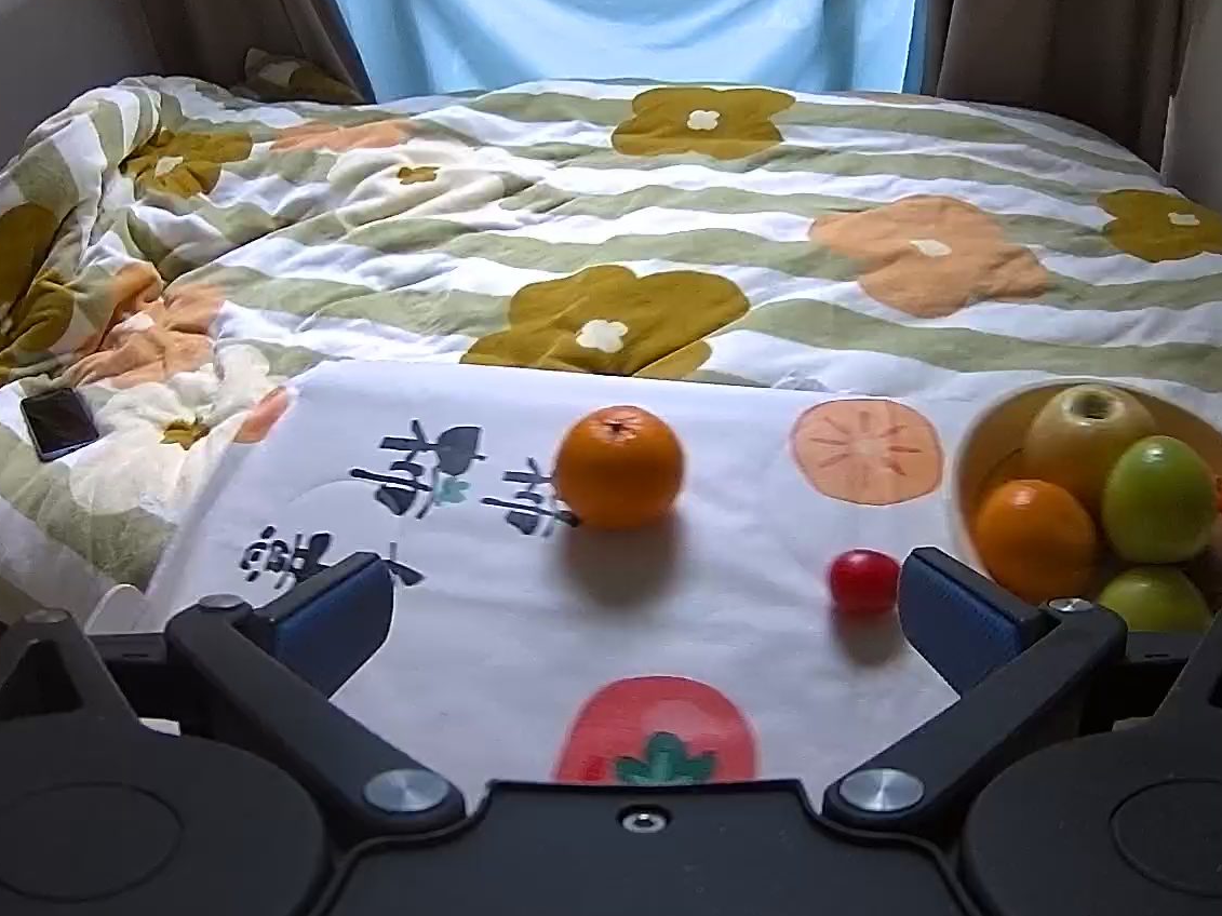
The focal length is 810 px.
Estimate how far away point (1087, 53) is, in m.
1.302
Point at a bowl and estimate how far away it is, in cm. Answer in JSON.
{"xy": [991, 454], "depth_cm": 38.2}
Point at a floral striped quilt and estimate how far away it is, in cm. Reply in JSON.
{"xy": [180, 244], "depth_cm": 99.7}
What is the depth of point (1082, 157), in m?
1.139
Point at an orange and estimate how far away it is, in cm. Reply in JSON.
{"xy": [618, 458], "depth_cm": 36.1}
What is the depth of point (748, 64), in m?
1.583
